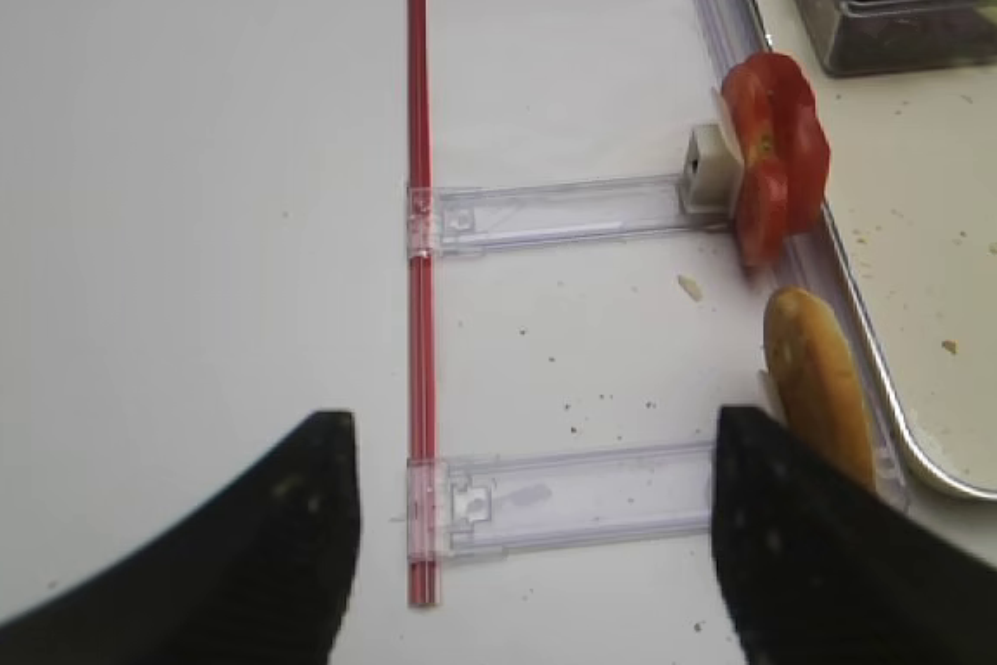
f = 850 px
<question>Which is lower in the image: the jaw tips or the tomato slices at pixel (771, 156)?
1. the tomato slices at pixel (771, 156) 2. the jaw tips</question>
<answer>2</answer>
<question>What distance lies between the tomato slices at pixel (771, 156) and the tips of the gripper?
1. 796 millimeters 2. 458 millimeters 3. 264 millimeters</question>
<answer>3</answer>
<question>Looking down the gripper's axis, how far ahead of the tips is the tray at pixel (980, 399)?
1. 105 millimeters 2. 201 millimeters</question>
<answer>2</answer>
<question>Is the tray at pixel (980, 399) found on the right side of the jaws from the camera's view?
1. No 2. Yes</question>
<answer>2</answer>
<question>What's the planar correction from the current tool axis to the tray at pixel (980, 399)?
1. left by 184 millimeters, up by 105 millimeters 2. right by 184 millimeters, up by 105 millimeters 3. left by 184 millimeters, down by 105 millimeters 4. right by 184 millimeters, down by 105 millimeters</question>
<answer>4</answer>
